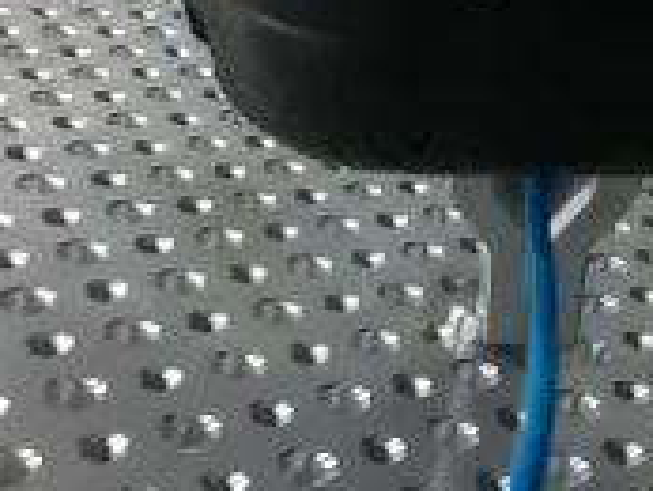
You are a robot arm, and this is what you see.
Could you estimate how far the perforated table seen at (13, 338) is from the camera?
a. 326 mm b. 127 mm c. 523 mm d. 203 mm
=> d
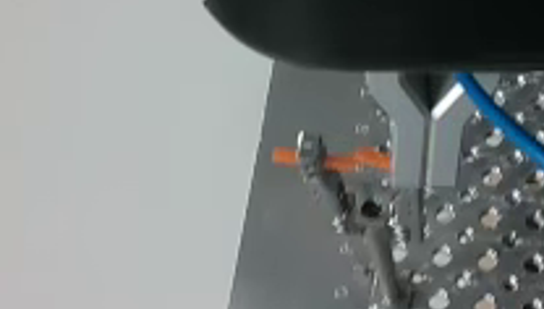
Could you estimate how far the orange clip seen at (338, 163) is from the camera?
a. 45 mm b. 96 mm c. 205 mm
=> c
